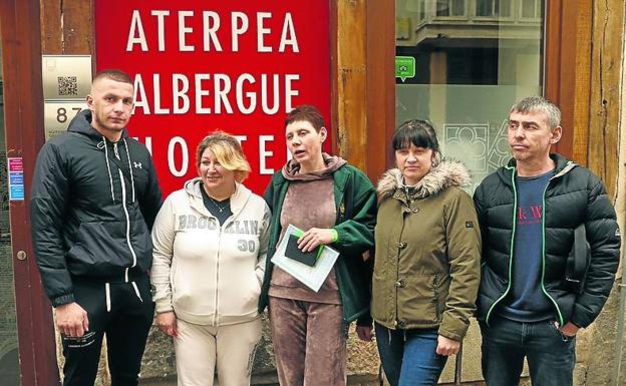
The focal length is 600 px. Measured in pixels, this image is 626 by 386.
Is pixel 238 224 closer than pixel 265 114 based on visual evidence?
Yes

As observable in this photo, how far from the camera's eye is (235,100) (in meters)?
4.14

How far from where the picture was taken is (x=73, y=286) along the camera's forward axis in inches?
109

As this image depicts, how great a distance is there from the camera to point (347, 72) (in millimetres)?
4059

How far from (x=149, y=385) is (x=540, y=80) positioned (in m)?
3.56

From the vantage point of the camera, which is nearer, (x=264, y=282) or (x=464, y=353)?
(x=264, y=282)

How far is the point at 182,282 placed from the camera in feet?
9.47

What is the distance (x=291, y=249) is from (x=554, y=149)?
2439 millimetres

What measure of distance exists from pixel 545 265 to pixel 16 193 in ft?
10.5

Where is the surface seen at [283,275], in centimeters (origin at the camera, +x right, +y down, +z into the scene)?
(-15, 41, 293)

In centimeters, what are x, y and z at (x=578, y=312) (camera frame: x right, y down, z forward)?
(115, 52, 260)

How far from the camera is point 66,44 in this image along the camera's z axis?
3.76 metres

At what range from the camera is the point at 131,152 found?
298cm

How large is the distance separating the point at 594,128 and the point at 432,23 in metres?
1.40

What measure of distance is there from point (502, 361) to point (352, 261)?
837 mm

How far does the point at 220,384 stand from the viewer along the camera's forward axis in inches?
119

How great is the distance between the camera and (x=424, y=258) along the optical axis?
2.67 metres

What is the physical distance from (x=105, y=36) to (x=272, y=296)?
2158 mm

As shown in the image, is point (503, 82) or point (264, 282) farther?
point (503, 82)

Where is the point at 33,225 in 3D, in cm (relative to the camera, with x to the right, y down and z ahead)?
(-124, 14, 266)

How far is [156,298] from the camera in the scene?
293 cm
